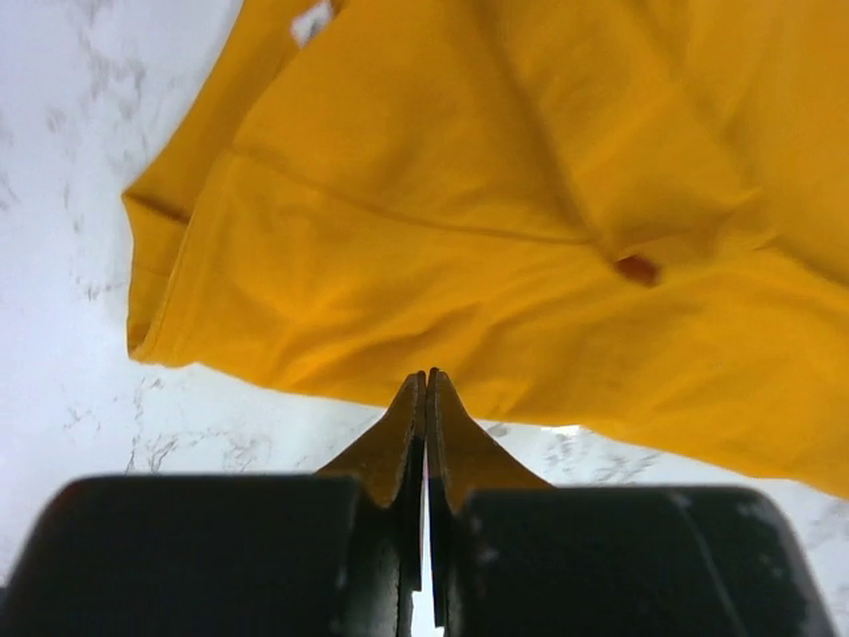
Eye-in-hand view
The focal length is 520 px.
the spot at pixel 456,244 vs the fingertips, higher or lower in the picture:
higher
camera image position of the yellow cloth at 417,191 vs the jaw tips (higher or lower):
higher
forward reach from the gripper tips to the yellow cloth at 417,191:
6.6 centimeters
